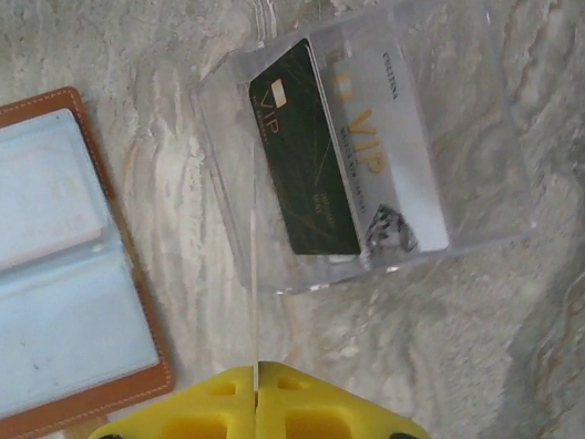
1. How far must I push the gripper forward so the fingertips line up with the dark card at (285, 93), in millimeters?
Roughly 124 millimeters.
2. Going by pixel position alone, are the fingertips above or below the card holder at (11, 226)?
Below.
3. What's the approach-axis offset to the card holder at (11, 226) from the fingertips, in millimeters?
Roughly 114 millimeters.
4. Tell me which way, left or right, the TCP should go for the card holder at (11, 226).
Left.
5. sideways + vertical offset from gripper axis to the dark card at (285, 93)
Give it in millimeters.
Right 14 millimeters; up 42 millimeters.
